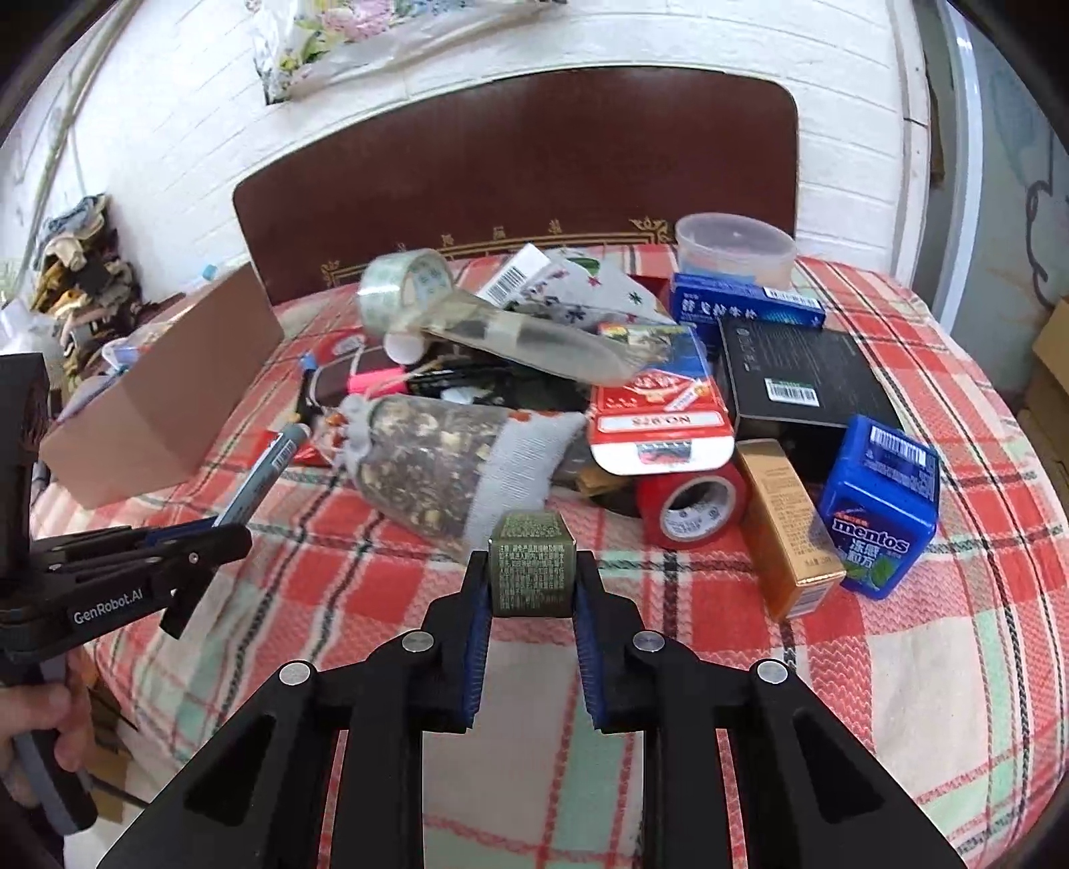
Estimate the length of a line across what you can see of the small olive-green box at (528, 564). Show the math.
Physical size ≈ 2.3 cm
Edge pixels: (488, 564), (576, 564)
Apparent size = 576 - 488 = 88 px
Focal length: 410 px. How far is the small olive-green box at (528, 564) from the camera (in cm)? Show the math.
Depth = focal length · physical size / apparent size = 410 · 2.3 / 88 = 10.7 cm
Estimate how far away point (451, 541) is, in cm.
17.5
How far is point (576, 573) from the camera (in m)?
0.108
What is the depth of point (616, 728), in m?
0.063
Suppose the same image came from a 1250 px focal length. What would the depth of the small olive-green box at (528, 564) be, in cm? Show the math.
Depth = focal length · physical size / apparent size = 1250 · 2.3 / 88 = 32.7 cm
